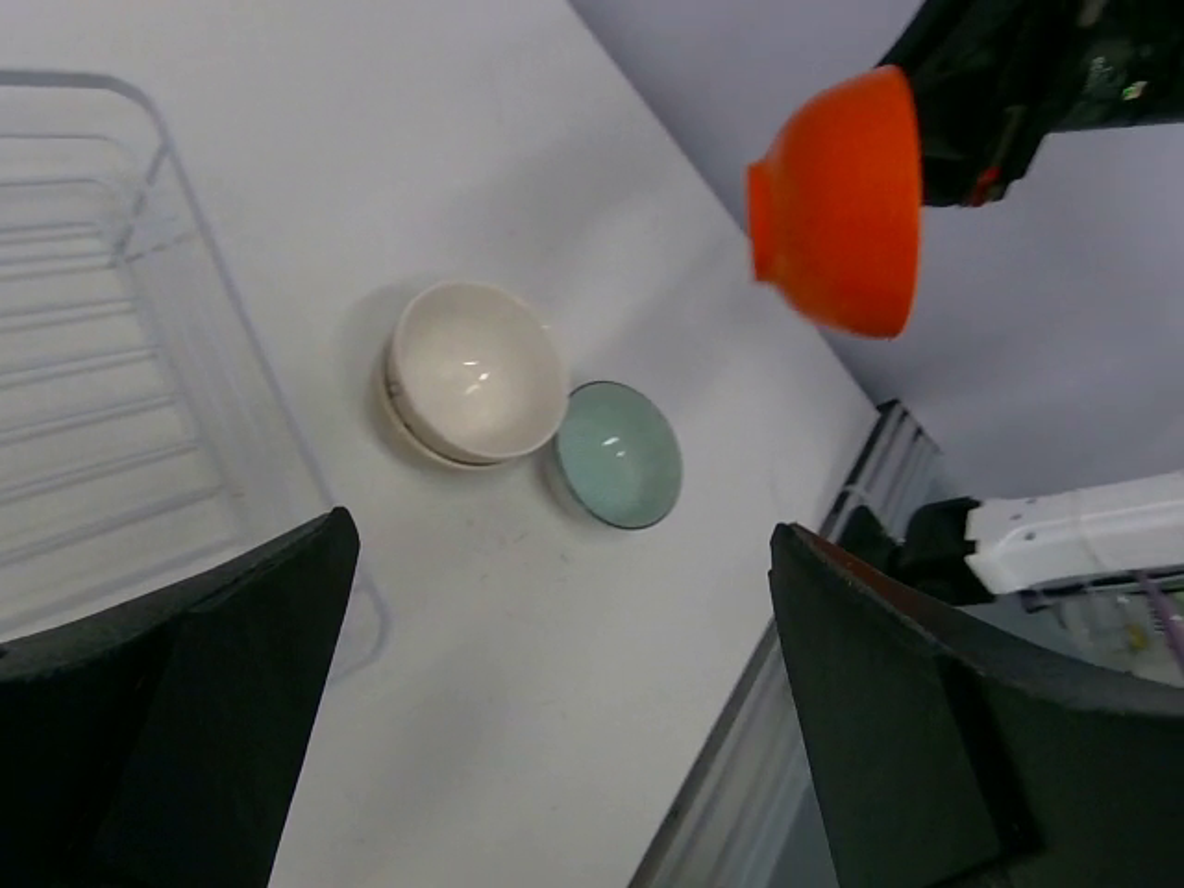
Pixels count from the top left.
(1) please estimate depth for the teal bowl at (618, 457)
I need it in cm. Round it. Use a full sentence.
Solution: Looking through the camera, the teal bowl at (618, 457) is about 56 centimeters away.
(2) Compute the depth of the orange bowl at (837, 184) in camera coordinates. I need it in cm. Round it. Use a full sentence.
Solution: The orange bowl at (837, 184) lies at roughly 27 centimeters from the camera.
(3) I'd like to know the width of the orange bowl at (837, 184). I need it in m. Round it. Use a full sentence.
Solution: To fit around the orange bowl at (837, 184), the fingers should spread 0.07 meters.
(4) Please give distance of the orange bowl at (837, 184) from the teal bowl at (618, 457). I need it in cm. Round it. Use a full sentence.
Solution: As the crow flies, the orange bowl at (837, 184) to the teal bowl at (618, 457) is 32 centimeters.
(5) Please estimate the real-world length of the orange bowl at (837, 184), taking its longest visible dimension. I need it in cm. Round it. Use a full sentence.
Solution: The overall length of the orange bowl at (837, 184) works out to 9 centimeters.
